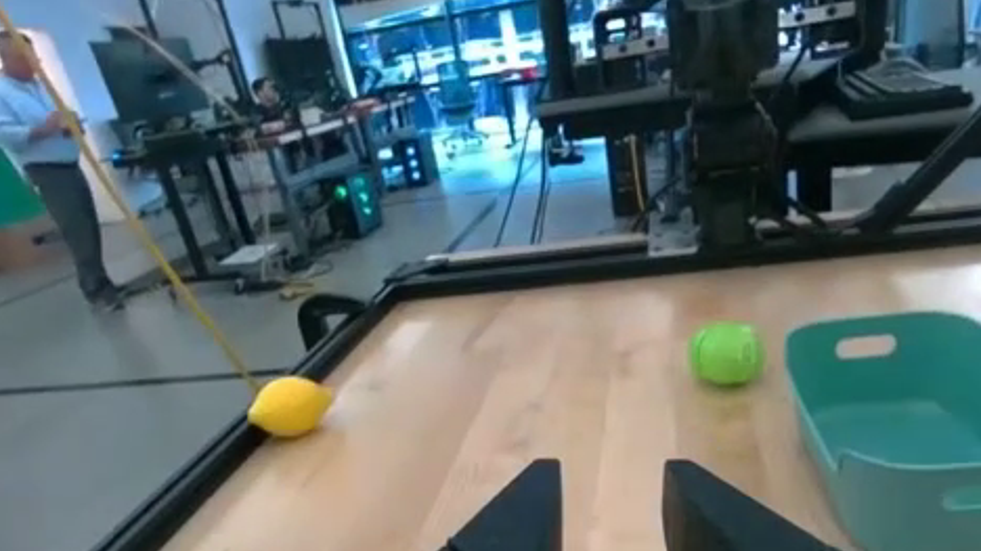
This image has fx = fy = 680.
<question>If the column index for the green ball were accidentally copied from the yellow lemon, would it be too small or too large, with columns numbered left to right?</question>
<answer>too small</answer>
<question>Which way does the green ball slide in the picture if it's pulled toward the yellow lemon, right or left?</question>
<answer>left</answer>
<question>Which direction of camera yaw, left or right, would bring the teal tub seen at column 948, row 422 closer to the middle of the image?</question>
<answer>right</answer>
